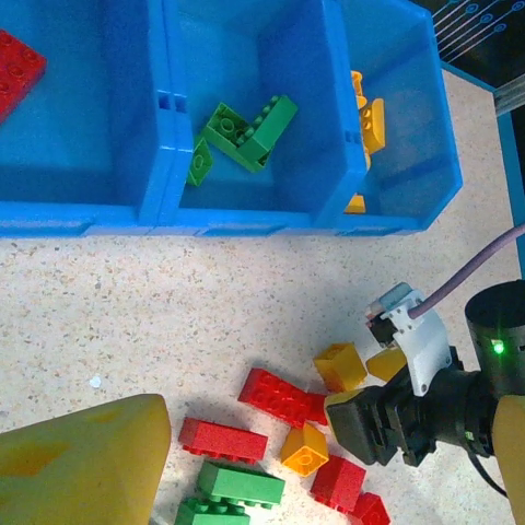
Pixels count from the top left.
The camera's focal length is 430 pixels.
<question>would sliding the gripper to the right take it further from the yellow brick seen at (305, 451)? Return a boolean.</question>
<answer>True</answer>
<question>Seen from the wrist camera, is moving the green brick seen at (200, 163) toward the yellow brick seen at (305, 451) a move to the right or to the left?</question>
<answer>Right.</answer>
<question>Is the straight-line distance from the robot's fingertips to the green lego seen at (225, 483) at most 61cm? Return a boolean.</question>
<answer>True</answer>
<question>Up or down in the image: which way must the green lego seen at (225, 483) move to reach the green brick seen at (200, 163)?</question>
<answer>Up.</answer>
